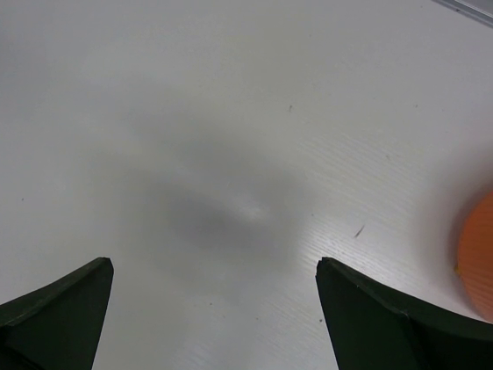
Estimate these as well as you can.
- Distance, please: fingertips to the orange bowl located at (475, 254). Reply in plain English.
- The Euclidean distance from the gripper fingertips to the orange bowl is 0.27 metres.
